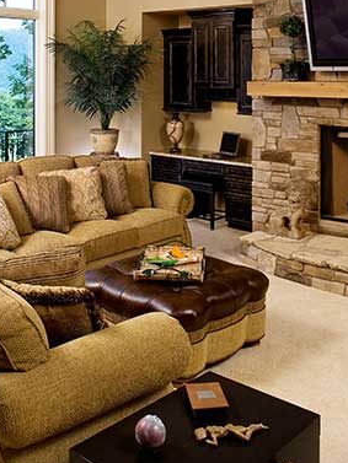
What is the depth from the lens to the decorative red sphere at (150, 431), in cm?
197.9
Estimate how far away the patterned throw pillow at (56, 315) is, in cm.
244.9
